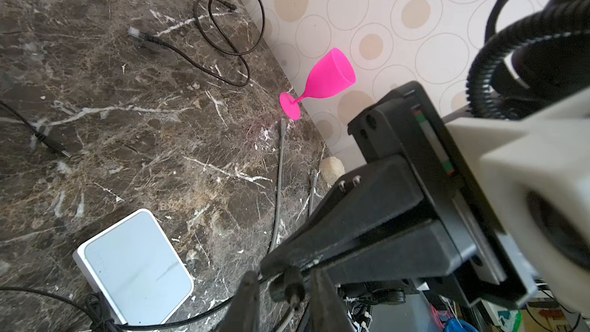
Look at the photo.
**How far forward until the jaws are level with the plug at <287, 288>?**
0.008 m

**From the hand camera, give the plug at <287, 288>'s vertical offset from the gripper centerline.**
0.014 m down

